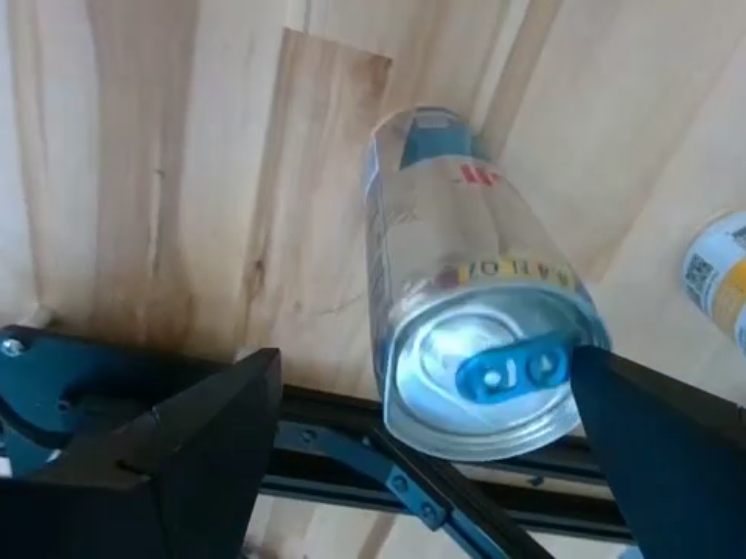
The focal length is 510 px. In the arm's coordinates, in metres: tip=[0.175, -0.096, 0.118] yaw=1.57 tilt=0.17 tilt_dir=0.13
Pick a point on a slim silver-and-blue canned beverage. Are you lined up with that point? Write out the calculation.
Slim silver-and-blue canned beverage: at (468, 295)
Going straight down, the gripper lands at: (432, 371)
Offset right in the picture ≈ 0.007 m
Offset up in the picture ≈ 0.019 m
Picture right, in the arm's axes = (cos(yaw), sin(yaw)) = (cos(1.57), sin(1.57)) = (0.001, 1.000)
Picture up, in the arm's axes = (-sin(yaw), cos(yaw)) = (-1.000, 0.001)
Move = offset right × picture right + offset up × picture up = 0.007 × (0.001, 1.000) + 0.019 × (-1.000, 0.001) = (-0.019, 0.007) m
Target = tip + move = (0.175, -0.096) + (-0.019, 0.007) = (0.156, -0.089) m
Length of the move = √((-0.019)² + 0.007²) = 0.02025 m
Lined up (within 0.02 m)? 0.02025 ≥ 0.02, so no
